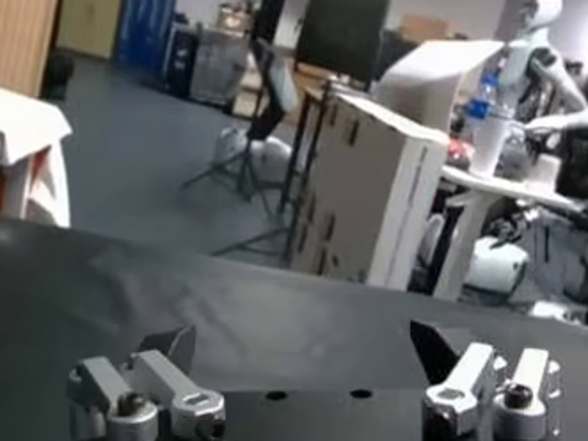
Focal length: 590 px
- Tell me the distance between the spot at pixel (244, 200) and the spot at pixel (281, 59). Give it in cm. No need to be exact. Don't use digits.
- Ninety-two centimetres.
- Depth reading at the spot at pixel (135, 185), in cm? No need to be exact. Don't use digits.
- Three hundred twenty-one centimetres.
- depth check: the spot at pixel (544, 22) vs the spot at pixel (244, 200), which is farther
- The spot at pixel (244, 200).
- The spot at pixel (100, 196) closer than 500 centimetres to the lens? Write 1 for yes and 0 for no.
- 1
